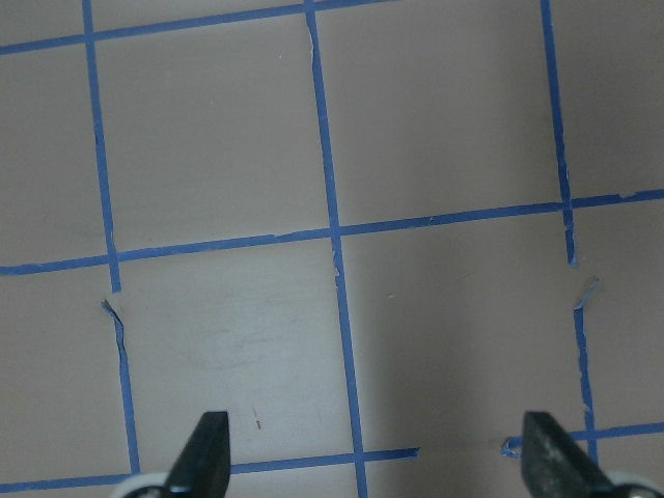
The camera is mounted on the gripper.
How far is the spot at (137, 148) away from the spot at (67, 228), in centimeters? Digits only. 11.4
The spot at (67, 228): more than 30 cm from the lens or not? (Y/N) Y
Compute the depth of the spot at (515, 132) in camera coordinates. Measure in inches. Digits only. 19.5
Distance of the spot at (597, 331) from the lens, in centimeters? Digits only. 49.4
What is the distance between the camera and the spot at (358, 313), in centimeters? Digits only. 50.4
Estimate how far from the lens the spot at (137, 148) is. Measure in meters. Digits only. 0.512
